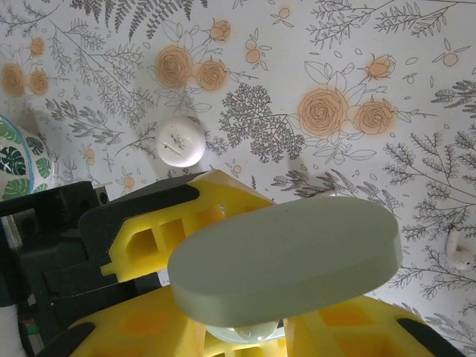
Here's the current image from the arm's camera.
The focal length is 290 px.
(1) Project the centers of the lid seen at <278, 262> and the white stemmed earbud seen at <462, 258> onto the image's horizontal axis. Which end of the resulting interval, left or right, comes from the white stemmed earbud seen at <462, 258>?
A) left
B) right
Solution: B
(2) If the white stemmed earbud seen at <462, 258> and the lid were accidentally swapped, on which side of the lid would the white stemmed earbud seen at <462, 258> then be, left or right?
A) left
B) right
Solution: A
